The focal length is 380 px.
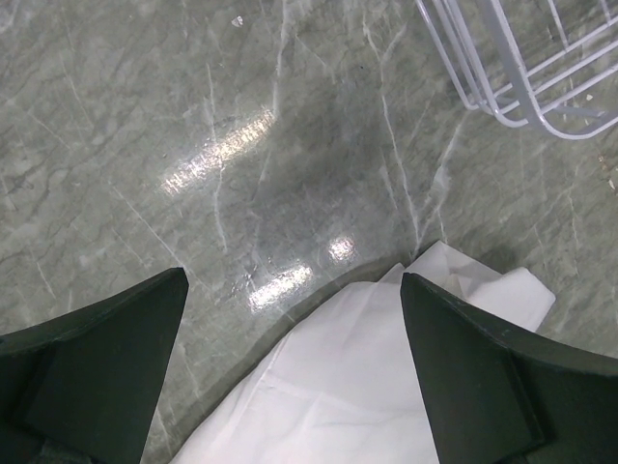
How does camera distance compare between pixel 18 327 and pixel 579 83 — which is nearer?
pixel 579 83

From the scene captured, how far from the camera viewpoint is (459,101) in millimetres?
270

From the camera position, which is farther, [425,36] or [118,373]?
[425,36]

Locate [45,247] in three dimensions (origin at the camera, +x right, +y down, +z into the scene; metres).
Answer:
(-0.197, 0.010, 0.281)

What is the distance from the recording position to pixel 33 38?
0.808 feet

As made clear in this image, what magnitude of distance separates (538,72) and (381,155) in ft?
0.412

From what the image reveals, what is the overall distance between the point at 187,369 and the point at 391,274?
185mm

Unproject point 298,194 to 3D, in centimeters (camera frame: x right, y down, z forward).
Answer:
(-0.7, -2.9, 28.1)

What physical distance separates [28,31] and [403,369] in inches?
13.42

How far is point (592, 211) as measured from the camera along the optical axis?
296mm

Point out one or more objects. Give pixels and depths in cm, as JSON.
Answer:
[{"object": "bench", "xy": [241, 145], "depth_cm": 27.0}, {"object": "white cloth", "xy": [367, 377], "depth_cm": 27.3}]

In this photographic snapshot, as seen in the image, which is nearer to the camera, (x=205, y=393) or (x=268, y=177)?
(x=268, y=177)

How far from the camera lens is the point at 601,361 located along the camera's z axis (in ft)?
0.215

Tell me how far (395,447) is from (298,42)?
1.062ft

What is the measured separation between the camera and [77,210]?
0.275 meters

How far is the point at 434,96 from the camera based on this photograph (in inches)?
10.56

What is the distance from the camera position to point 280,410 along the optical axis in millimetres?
282

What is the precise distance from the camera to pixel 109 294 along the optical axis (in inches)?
11.52
